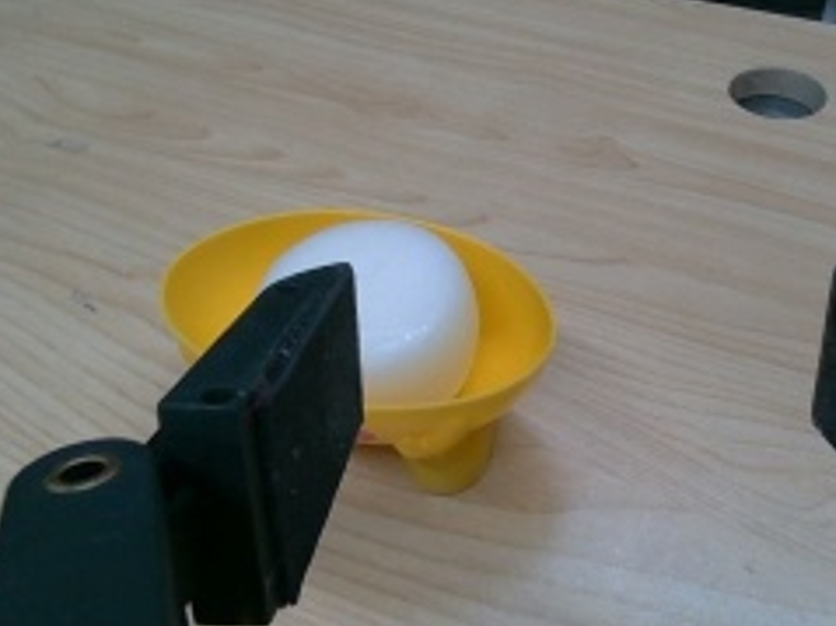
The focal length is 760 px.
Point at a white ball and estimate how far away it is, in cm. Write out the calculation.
Pixel: (411, 281)
Edges: (326, 230), (460, 383)
Span in the image = sqrt((460 - 326)^2 + (383 - 230)^2) = 203 px
True span ≈ 6.3 cm
Depth = focal length * true span / span in the image = 760 * 6.3 / 203 = 23.6 cm
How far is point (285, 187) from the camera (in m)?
0.36
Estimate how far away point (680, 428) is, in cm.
25.7
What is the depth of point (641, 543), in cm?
22.9
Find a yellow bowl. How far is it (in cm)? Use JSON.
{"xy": [442, 431], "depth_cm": 21.0}
